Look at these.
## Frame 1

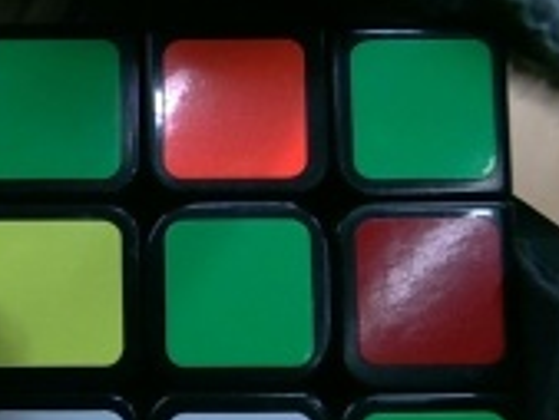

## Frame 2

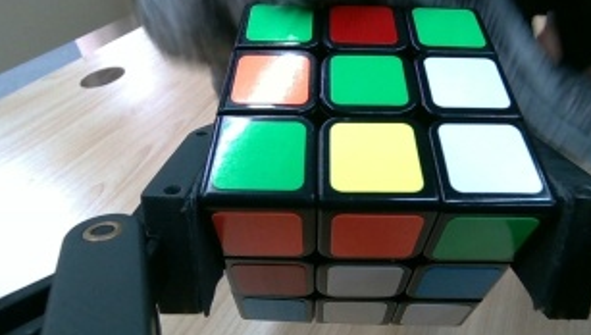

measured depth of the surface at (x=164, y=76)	45.0 cm
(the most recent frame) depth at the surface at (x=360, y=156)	7.3 cm
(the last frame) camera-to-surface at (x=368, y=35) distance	9.2 cm
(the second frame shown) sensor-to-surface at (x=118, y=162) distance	33.4 cm
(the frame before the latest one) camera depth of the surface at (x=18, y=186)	7.9 cm
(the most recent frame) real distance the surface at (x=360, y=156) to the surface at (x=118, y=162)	30.2 cm
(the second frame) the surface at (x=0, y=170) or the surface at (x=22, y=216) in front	the surface at (x=22, y=216)
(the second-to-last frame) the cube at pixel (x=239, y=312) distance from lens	8.1 cm
